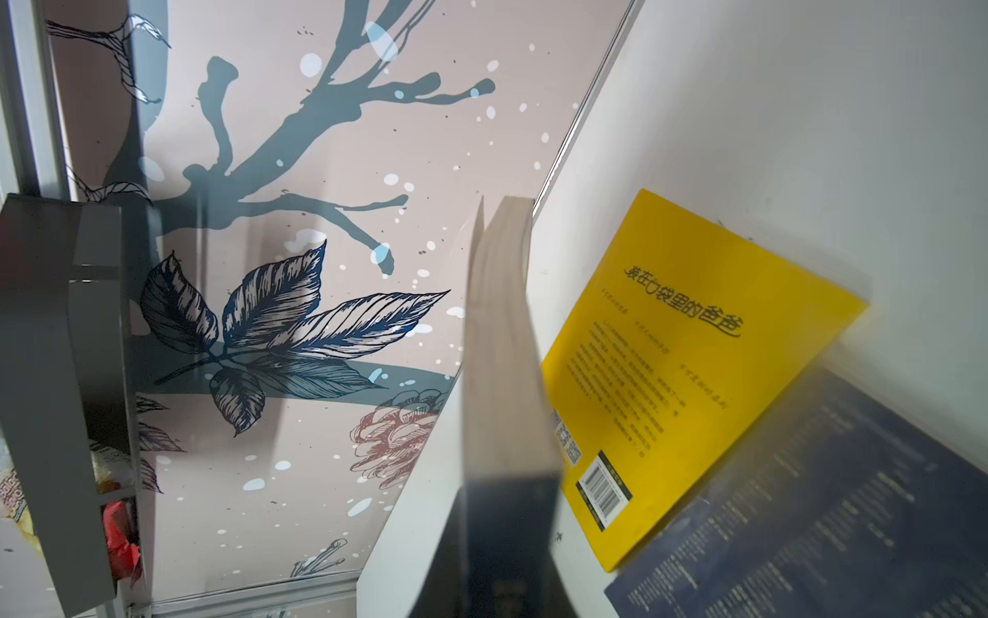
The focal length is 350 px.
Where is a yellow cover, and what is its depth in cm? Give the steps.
Location: (698, 323)
Edge pixels: (584, 289), (737, 438)
Size in pixels = √((737 − 584)² + (438 − 289)²) = 214 px
Physical size ≈ 13.7 cm
Depth = focal length × physical size / size in pixels = 350 × 13.7 / 214 = 22.4 cm
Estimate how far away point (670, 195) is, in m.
0.252
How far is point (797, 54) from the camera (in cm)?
19.5
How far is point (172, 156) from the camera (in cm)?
31.5
